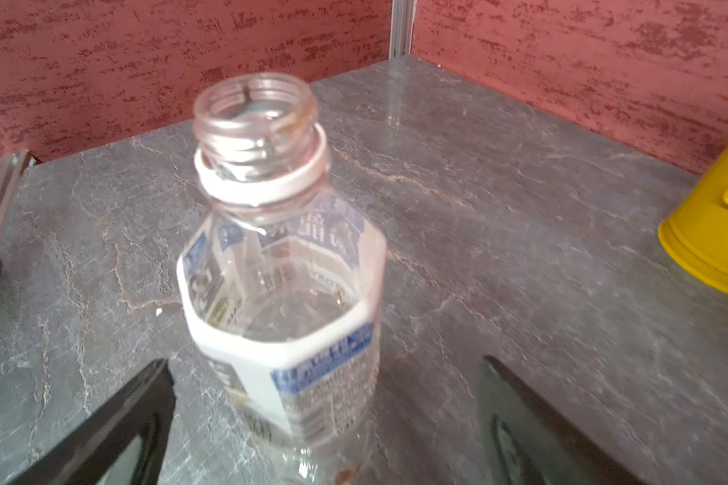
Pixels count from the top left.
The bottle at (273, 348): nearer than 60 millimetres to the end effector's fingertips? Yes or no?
Yes.
